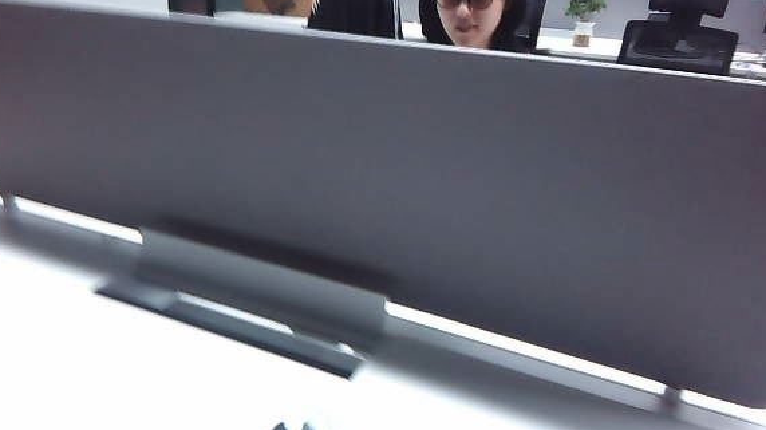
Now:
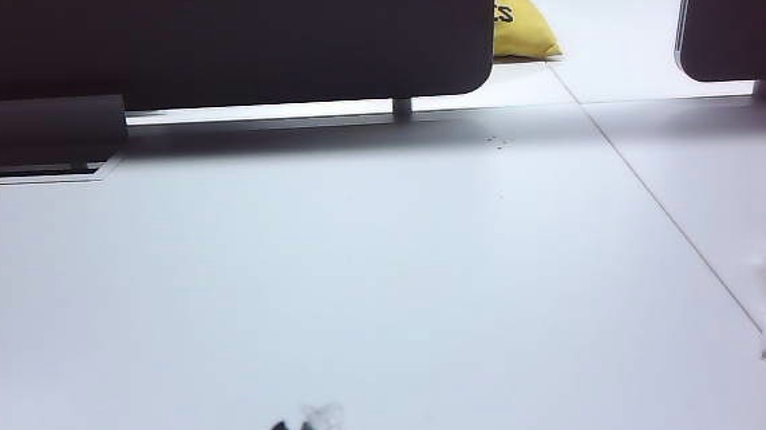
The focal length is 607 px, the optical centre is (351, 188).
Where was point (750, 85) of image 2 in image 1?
out of view
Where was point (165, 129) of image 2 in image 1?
[412, 326]
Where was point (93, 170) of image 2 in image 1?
[347, 370]
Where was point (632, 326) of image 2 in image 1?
out of view
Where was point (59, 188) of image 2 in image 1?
[318, 386]
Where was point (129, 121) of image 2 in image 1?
[379, 301]
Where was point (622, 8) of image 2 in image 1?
out of view
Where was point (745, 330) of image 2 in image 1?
out of view
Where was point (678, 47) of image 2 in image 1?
out of view
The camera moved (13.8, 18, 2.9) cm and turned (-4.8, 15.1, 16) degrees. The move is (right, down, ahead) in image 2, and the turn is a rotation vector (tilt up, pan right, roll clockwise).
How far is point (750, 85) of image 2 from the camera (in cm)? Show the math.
Match in image 1: out of view, so can't triangulate
Depth by eye ≈ 71.9 cm
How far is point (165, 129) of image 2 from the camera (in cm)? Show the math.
Match in image 1: (412, 326)
Lens distortion: small
Without the rotation = (412, 326) rotated by (4.8, -15.1, -16) degrees = (282, 274)
Disparity in y = 274 - 129 = 145 px
Pixels from centre = 274 - 188 = 86 px
Depth = (focal length * move down - pixels from centre * move ahead) / disparity = (607 * 18 - 86 * 2.9) / 145 = (10926 - 249.4) / 145 = 10676.6 / 145 = 73.6 cm
